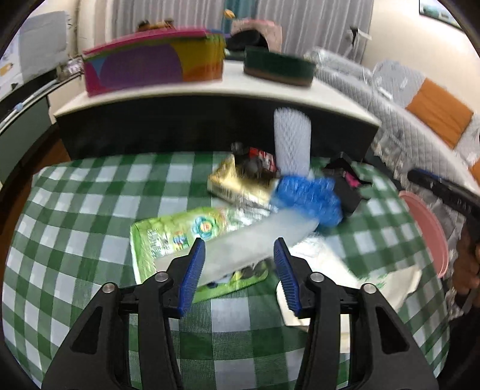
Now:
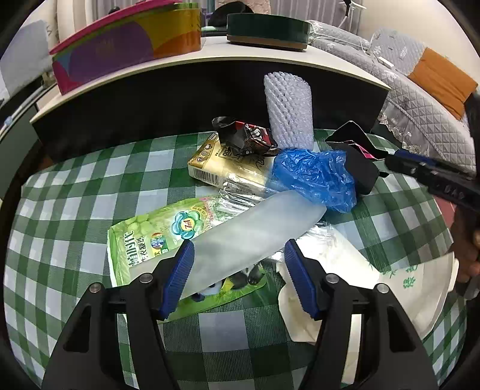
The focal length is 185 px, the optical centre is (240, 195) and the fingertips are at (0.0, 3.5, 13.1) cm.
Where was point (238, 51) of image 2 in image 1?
[254, 85]
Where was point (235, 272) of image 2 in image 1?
[243, 267]
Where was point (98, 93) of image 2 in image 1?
[128, 104]
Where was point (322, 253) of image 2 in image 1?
[313, 256]
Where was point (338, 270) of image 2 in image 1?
[323, 270]
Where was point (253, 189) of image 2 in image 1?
[261, 204]
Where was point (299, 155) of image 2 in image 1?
[298, 181]
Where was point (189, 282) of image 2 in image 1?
[204, 275]
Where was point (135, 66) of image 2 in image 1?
[164, 85]
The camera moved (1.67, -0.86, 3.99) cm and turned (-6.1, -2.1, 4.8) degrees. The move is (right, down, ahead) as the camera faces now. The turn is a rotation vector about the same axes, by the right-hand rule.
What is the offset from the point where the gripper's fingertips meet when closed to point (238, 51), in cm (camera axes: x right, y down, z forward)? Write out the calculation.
Match in image 1: (254, 85)
Lens distortion: too large to triangulate
Depth ≈ 17.6 cm
Right of the camera ≈ -0.3 cm
Down from the camera ≈ -17.7 cm
Offset = (right, down, depth) − fingertips = (-0.3, -17.7, 17.6) − (0.0, 3.5, 13.1) = (-0.3, -21.2, 4.5) cm
Between the fingers? no
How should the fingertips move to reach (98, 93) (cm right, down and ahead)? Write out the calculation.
Match in image 1: (128, 104)
Lens distortion: too large to triangulate
Depth ≈ 14.7 cm
Right of the camera ≈ -17.1 cm
Down from the camera ≈ -12.3 cm
Offset = (right, down, depth) − fingertips = (-17.1, -12.3, 14.7) − (0.0, 3.5, 13.1) = (-17.1, -15.8, 1.6) cm
Between the fingers? no
